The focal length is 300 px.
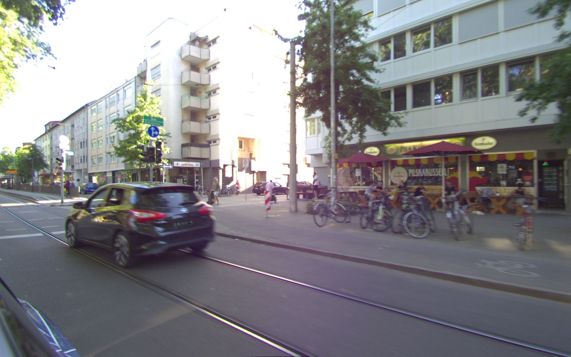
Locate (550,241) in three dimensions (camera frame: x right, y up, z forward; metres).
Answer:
(5.45, -1.25, 5.99)

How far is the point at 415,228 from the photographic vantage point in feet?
25.5

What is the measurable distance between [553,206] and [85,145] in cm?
6452

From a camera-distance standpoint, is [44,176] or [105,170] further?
[44,176]

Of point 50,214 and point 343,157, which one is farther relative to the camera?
point 50,214

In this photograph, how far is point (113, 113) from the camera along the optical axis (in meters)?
44.6

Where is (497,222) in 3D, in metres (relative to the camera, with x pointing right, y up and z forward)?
(7.11, -1.42, 9.77)

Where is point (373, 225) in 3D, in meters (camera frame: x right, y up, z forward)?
(2.67, -1.36, 8.53)

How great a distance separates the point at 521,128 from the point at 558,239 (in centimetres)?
789

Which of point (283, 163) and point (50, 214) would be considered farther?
point (283, 163)

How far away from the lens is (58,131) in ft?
234

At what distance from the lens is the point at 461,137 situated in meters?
14.1

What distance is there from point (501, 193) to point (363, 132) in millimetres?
6990

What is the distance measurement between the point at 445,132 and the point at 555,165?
16.1 feet

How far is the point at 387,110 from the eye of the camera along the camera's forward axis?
11.6 m

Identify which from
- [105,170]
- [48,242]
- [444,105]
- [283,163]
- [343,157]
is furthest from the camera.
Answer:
[105,170]

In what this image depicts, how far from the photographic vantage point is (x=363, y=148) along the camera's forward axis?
17.7 m

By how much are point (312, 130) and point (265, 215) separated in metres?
12.4

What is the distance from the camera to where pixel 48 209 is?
1764 cm

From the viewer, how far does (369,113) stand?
12708mm

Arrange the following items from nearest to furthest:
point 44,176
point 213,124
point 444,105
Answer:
1. point 444,105
2. point 213,124
3. point 44,176

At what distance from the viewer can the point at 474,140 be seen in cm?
1385

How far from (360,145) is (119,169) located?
38823 mm
